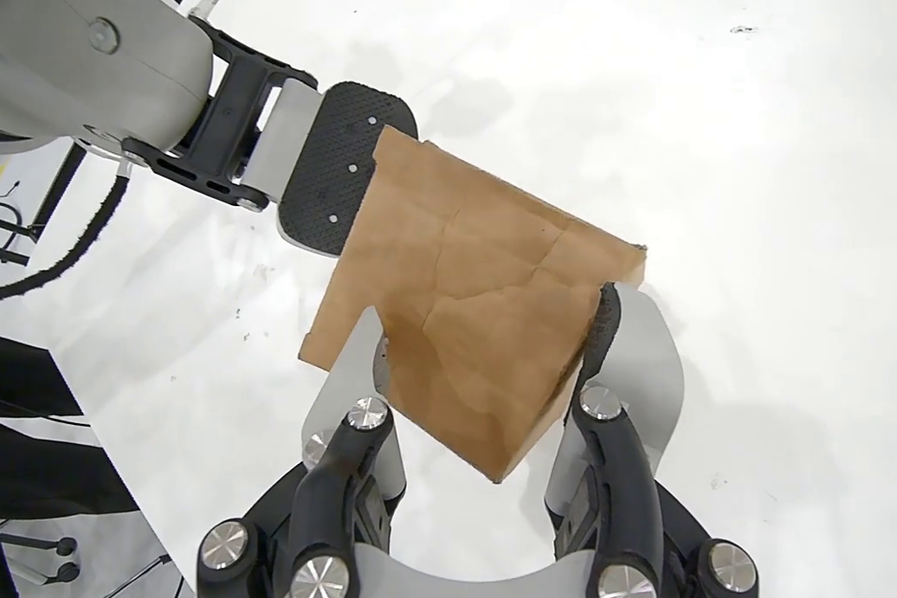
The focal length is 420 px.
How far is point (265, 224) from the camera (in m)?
0.302
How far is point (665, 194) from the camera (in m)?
0.202
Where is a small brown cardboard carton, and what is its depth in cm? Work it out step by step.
Position in the image: (476, 279)
Edge pixels: (408, 418), (519, 189)
Apparent size = √((519 − 408)² + (418 − 189)²) = 254 px
True size ≈ 7.4 cm
Depth = focal length × true size / apparent size = 420 × 7.4 / 254 = 12.2 cm
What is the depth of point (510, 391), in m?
0.117
